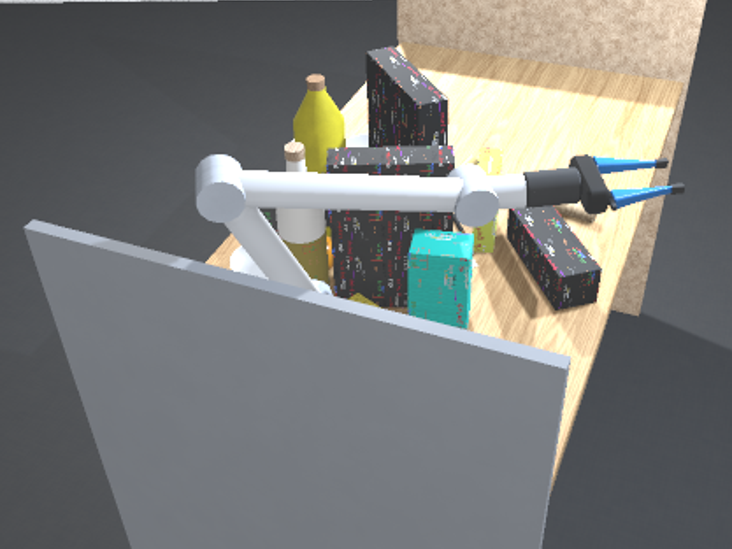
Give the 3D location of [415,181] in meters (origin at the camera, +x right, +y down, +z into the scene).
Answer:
(0.064, -0.121, 1.169)

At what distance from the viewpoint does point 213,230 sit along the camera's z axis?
290.9 cm

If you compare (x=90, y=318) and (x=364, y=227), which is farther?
(x=364, y=227)

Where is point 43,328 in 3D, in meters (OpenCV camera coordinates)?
(-0.927, 0.156, 2.562)

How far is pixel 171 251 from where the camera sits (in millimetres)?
2828

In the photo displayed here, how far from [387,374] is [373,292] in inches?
17.08

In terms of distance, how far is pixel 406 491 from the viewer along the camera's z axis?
1178 mm

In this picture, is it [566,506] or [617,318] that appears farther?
[617,318]

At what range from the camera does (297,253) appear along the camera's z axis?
1.410 meters

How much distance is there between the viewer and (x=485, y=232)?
5.185ft

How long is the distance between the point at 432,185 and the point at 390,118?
16.97 inches

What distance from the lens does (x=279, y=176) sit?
1.116 meters

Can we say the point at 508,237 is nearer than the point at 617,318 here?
Yes

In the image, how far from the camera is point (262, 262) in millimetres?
1165

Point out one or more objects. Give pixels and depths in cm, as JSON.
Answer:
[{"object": "box", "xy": [441, 276], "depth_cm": 135.9}]

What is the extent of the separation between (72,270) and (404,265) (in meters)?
0.520

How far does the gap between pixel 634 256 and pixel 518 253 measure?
3.062 feet

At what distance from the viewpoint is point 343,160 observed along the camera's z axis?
133.6 centimetres
